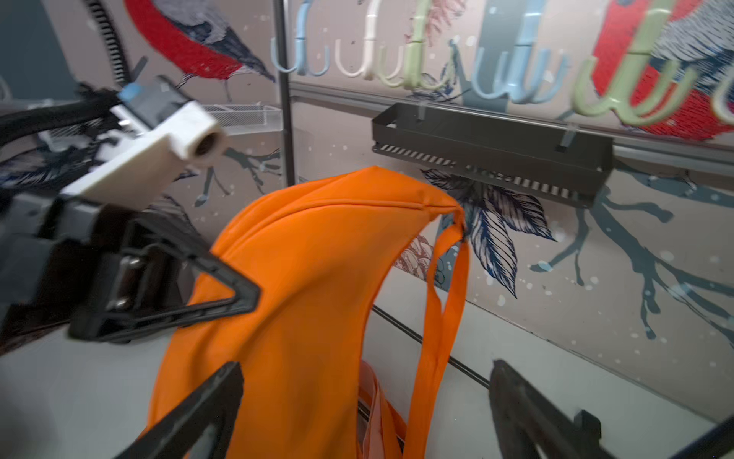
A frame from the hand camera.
1. If I'm looking through this camera, how far away is the spot at (424,105)? Answer in a sentence.
The camera sees the spot at (424,105) at a depth of 0.57 metres.
2. Is the spot at (458,179) or the spot at (607,172) the nearer one? Answer in a sentence.
For the spot at (458,179) versus the spot at (607,172), closer to the camera is the spot at (607,172).
3. I'm trying to figure out if the spot at (504,293) or the spot at (117,373) is closer to the camera. Which? Answer in a sentence.
Between the spot at (504,293) and the spot at (117,373), the one closer to the camera is the spot at (117,373).
4. So how far away from us is the spot at (560,176) in this picture? Answer in a sentence.
The depth of the spot at (560,176) is 0.38 metres.
